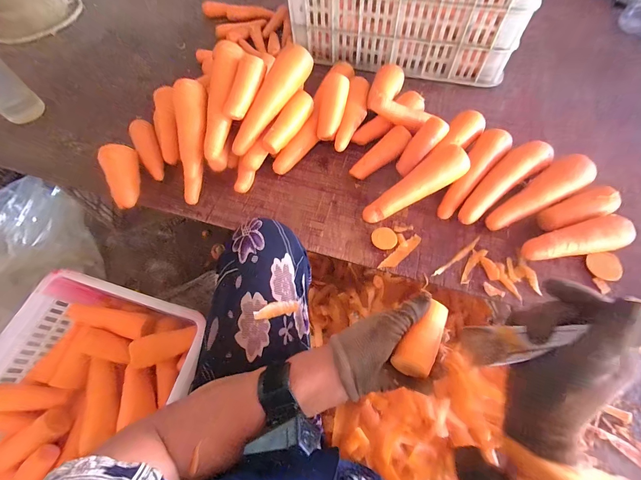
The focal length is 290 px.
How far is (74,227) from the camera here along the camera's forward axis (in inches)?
35.04

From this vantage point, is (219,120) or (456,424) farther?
(219,120)

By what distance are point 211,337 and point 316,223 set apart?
0.846 ft

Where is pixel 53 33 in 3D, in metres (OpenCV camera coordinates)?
(-0.738, -0.572, 0.797)

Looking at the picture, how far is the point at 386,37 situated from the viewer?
0.633 meters

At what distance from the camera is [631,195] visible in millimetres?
516

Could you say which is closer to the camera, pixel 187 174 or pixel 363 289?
pixel 187 174

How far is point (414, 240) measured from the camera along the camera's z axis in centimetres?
48.8

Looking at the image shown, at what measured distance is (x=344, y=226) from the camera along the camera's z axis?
1.682 feet

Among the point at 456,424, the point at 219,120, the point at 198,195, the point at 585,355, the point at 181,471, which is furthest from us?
the point at 198,195

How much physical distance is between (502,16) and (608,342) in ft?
1.983

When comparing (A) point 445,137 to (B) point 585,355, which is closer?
(B) point 585,355

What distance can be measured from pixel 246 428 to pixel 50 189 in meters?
0.942

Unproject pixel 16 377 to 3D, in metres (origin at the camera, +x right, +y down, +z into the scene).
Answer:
(-0.564, 0.255, 0.535)

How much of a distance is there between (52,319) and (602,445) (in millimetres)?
1201

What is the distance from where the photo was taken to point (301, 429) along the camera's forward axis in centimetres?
25.3

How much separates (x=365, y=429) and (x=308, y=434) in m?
0.187

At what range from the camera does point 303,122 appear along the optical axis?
54.1 cm

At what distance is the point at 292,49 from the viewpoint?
50.0cm

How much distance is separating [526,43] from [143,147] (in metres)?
0.918

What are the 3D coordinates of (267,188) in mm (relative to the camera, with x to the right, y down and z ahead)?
(-101, -99, 553)

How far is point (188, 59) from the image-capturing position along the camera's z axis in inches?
31.03

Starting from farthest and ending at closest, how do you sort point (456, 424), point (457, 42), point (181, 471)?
point (457, 42) > point (456, 424) > point (181, 471)
